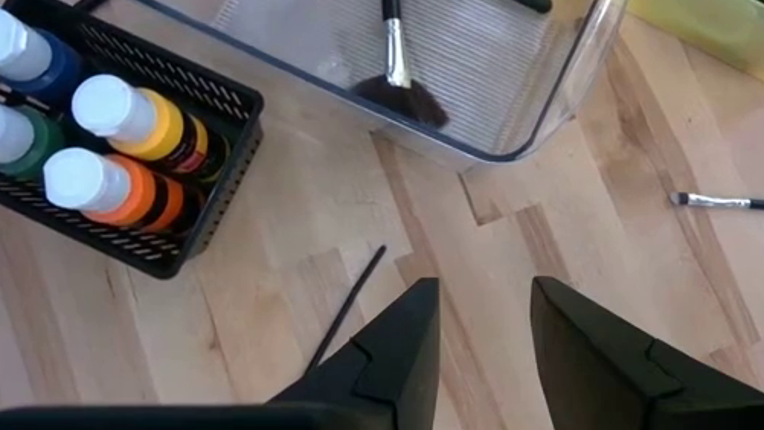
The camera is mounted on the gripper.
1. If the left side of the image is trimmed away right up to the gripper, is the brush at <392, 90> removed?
Yes
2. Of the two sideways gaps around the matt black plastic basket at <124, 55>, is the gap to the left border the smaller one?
Yes
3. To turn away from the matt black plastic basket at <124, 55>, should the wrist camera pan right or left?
Right
